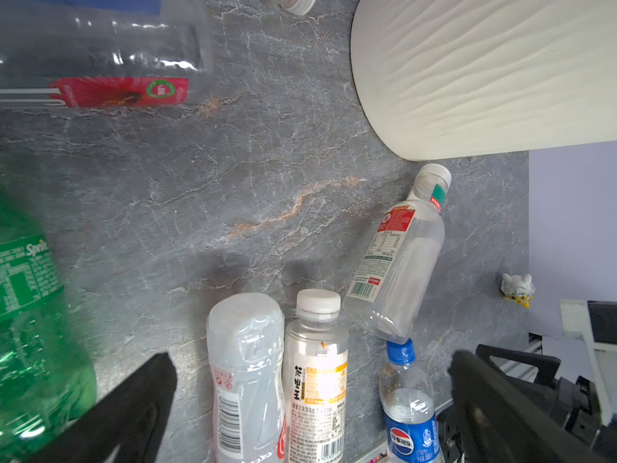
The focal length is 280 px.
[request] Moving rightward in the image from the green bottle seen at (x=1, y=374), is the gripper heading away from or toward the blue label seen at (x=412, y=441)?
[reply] toward
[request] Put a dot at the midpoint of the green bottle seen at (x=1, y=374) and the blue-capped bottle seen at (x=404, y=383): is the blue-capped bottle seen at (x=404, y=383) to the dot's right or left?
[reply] right
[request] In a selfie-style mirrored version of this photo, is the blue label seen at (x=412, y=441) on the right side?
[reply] no
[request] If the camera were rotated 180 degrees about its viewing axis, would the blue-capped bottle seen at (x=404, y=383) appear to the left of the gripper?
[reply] yes
